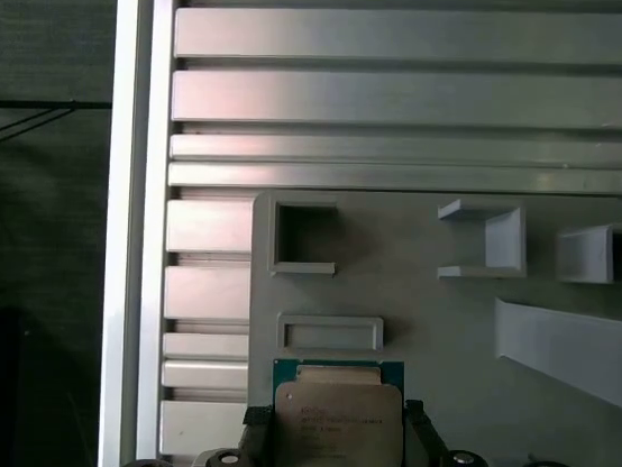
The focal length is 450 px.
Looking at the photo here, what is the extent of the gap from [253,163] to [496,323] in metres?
0.17

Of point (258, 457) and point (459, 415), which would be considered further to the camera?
point (459, 415)

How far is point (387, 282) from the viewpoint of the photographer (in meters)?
0.26

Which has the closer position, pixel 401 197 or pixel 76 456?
pixel 401 197

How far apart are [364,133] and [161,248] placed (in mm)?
141

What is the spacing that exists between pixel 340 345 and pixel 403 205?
0.286ft

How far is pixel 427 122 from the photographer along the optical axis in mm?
270

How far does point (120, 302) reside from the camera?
264mm

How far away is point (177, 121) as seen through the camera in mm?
276

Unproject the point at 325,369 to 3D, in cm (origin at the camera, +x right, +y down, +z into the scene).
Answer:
(0.5, 5.0, 16.2)

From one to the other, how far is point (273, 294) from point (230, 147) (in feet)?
0.30

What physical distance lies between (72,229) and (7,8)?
63.1cm

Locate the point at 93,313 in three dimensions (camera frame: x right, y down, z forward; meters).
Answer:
(-0.551, 0.204, 1.117)

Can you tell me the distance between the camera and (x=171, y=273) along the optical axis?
0.871ft

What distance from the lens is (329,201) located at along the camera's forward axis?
219 mm

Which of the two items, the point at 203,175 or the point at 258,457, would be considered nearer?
the point at 258,457

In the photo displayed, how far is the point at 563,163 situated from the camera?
0.27 m

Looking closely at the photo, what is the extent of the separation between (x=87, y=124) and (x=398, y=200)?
3.743ft

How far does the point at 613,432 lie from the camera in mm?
246

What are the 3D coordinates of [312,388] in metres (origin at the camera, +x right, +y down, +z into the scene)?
(0.001, 0.052, 0.148)

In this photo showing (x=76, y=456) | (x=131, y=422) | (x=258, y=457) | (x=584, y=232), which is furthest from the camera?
(x=76, y=456)

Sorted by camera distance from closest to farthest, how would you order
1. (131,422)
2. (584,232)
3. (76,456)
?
(584,232) → (131,422) → (76,456)

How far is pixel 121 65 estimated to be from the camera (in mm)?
277
